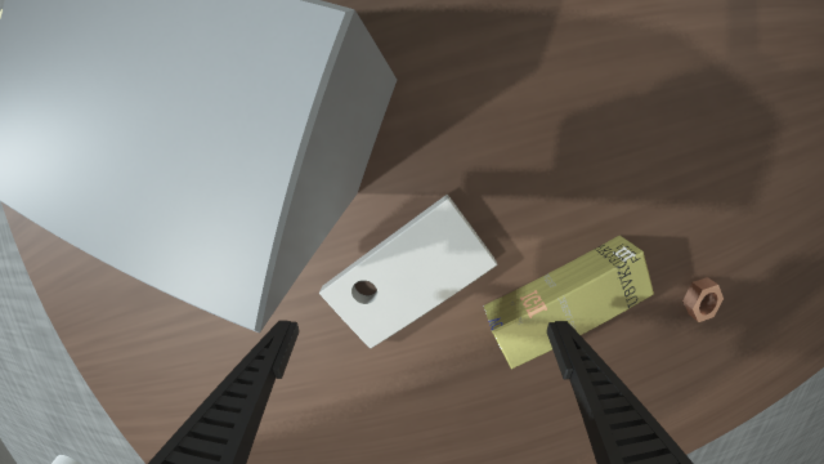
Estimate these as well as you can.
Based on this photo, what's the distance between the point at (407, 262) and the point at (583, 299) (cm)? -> 7.3
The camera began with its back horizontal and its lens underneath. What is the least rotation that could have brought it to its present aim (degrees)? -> 17
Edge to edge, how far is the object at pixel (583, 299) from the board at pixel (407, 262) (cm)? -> 1.6
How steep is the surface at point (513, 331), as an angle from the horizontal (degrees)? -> 1
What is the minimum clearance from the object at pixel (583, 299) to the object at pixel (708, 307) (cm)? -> 4.1
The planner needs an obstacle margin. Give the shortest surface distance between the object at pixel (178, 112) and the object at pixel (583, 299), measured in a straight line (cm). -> 7.3
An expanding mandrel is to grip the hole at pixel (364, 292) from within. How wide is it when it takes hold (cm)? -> 1.1
